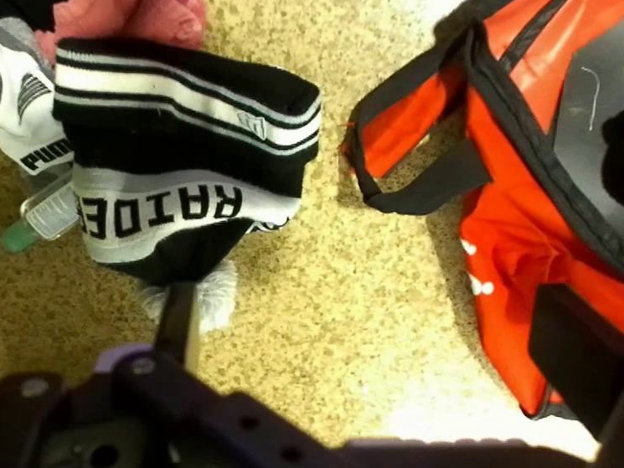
At which pixel can you see a green cap, and how far away, in inches?
Answer: 17,237, 20.1 inches
Where in the image do you see a pompom, and how far from the camera (in inches)?
Answer: 219,297, 18.7 inches
Point to an open red bag, then give the depth in inches.
Answer: 516,275, 18.5 inches
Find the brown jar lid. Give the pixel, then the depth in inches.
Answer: No brown jar lid in view, so I can't say.
Depth of point 177,351 from the viewer?
Answer: About 4.8 inches
Tell me if the white sock is beyond 30 inches from the camera.
Answer: Nope
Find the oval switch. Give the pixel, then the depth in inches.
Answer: I'd need a view that shows the oval switch, and this one doesn't.
